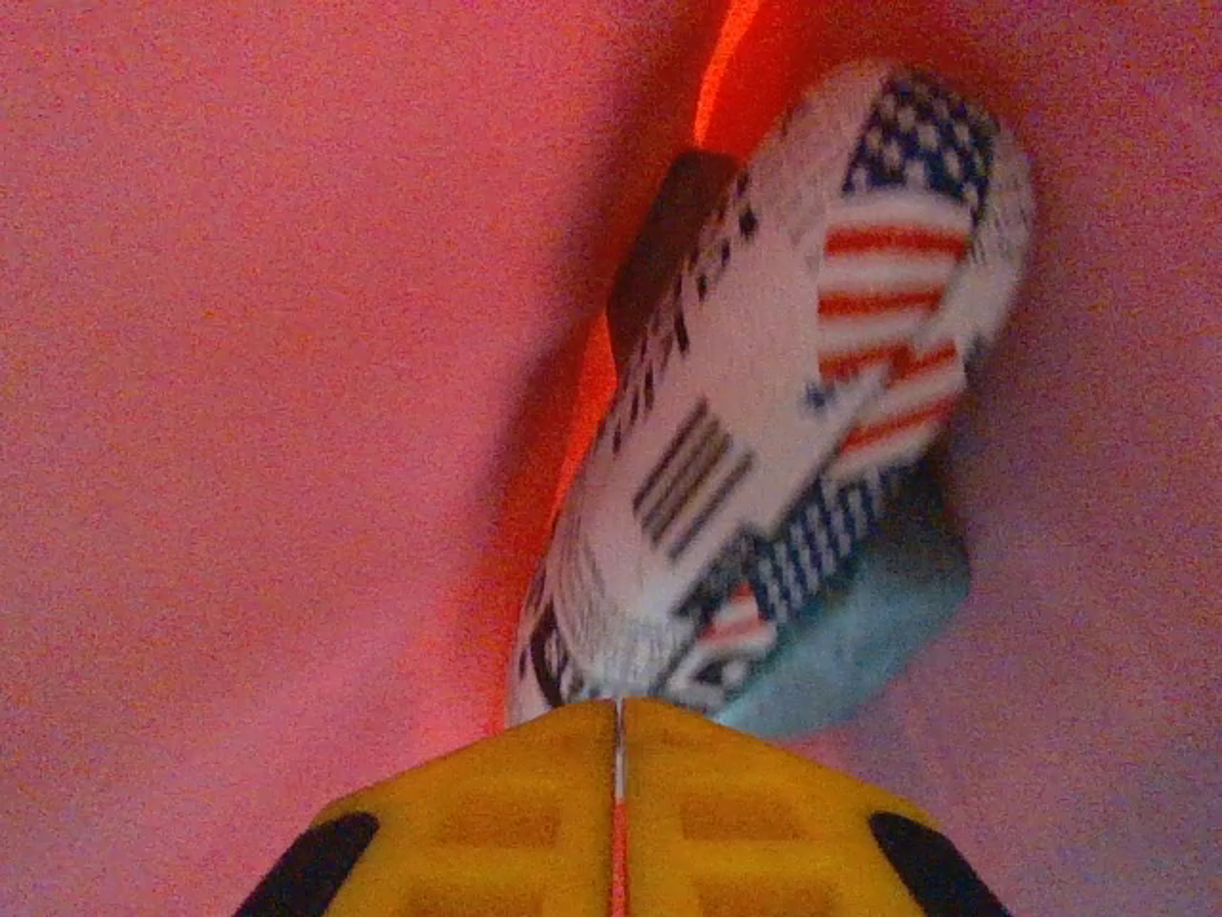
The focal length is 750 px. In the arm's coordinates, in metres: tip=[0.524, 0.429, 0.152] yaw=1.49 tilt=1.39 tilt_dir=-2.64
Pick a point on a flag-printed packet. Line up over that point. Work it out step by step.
Flag-printed packet: at (764, 421)
Where the gripper would land: (1064, 754)
Gap right in the image ≈ 0.012 m (measured parallel to the ground, though from here the point appears left of the landing spot)
Gap up in the image ≈ 0.042 m
Image right, in the arm's axes = (cos(yaw), sin(yaw)) = (cos(1.49), sin(1.49)) = (0.081, 0.997)
Image up, in the arm's axes = (-sin(yaw), cos(yaw)) = (-0.997, 0.081)
Move = gap right * image right + gap up * image up = 0.012 * (0.081, 0.997) + 0.042 * (-0.997, 0.081) = (-0.041, 0.015) m
Goal = tip + move = (0.524, 0.429) + (-0.041, 0.015) = (0.483, 0.444) m
Distance to move = sqrt((-0.041)^2 + 0.015^2) = 0.044 m
Lined up before the move (within 0.02 m)? 0.044 >= 0.02, so no
